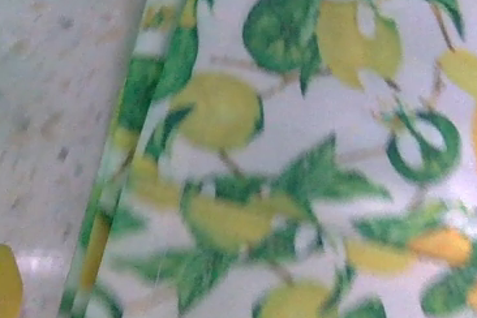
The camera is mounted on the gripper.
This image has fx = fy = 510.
Q: In the end effector's frame, what displacement reaches the leafy-print skirt located at (x=390, y=104)?
1) right by 3.3 cm, then up by 0.8 cm, then forward by 5.1 cm 2) left by 3.3 cm, then up by 0.8 cm, then forward by 5.1 cm
A: 1)
